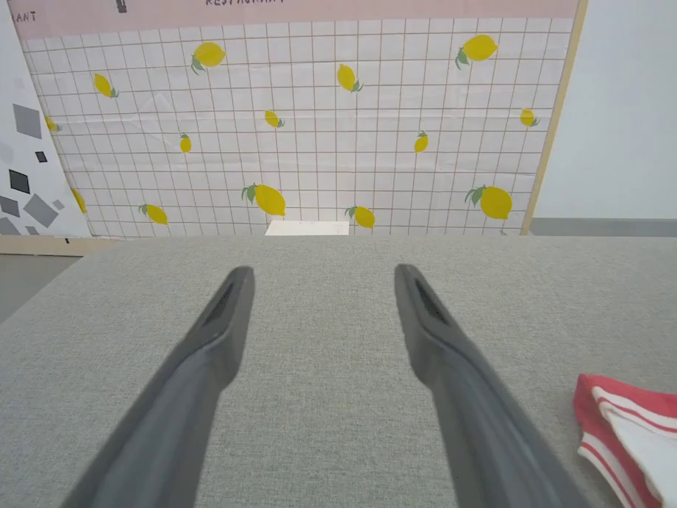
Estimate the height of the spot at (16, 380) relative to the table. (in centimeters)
0.0 centimetres

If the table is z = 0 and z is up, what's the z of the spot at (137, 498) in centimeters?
15.7 centimetres

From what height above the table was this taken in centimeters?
21.3 centimetres

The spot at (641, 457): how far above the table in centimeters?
2.2 centimetres

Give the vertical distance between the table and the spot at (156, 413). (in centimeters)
16.0 centimetres

